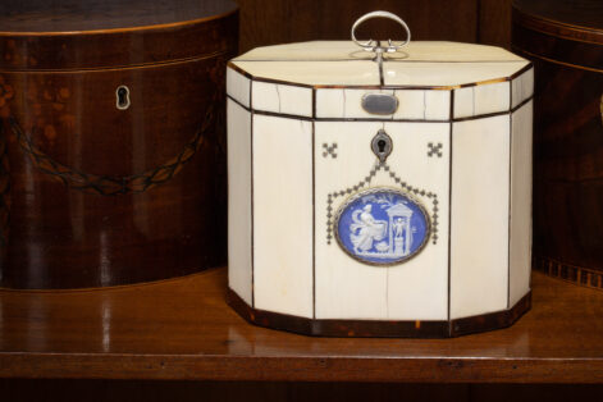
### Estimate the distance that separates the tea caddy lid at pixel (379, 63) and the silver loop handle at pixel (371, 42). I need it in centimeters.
about 3.3 centimeters

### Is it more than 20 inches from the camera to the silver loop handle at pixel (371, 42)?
yes

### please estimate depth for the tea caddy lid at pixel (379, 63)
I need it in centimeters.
about 70.8 centimeters

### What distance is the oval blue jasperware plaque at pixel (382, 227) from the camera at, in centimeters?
about 69.2 centimeters

